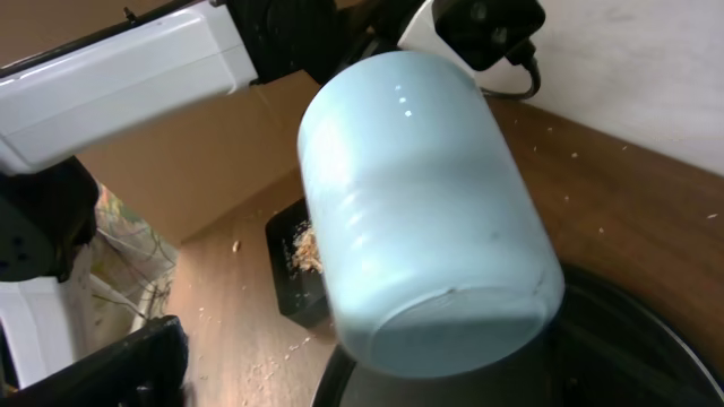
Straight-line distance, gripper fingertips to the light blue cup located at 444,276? 0.029 metres
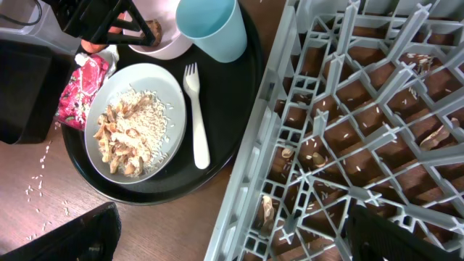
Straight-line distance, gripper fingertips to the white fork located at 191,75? 0.284 metres
